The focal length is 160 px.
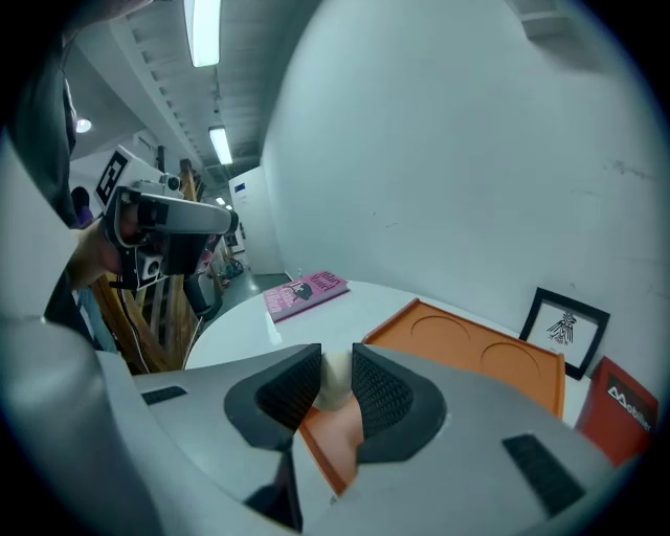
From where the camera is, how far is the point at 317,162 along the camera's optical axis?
72.1 cm

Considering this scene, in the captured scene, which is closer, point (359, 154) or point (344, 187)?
point (359, 154)

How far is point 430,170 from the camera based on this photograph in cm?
28.8

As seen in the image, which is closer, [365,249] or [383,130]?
[383,130]

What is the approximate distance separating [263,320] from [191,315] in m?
1.904

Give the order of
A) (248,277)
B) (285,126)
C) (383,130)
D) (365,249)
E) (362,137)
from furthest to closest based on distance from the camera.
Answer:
1. (248,277)
2. (285,126)
3. (365,249)
4. (362,137)
5. (383,130)

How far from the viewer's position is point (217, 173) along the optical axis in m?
2.742

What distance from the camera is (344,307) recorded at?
41.3 centimetres

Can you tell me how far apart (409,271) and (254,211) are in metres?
3.011

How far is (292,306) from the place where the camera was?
0.407m

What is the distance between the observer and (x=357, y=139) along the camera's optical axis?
44.2 cm

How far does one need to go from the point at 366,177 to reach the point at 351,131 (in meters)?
0.187

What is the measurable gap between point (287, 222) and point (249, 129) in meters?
1.920

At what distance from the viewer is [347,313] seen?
387 millimetres

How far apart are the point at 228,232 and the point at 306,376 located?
0.142m

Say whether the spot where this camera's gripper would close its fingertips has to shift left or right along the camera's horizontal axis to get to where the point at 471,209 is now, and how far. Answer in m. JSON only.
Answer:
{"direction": "right", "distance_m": 0.273}

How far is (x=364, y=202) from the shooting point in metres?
0.519

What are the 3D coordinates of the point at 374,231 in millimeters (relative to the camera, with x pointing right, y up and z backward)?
(131, 121, -520)

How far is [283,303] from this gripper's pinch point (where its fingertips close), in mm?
348

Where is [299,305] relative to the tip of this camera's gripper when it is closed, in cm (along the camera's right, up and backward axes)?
(-8.9, -4.9, -30.9)

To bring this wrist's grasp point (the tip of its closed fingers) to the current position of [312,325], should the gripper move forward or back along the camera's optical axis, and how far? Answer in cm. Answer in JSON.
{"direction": "forward", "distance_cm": 25.8}

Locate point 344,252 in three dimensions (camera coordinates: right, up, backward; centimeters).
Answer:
(4.4, 6.9, -73.7)

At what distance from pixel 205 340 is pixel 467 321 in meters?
0.574

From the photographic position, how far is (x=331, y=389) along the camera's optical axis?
9.6cm

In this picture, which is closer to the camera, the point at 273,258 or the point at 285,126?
the point at 285,126

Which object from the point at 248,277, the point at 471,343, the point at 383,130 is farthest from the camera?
the point at 248,277

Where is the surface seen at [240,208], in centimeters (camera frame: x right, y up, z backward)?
(-186.0, 114.6, -272.1)
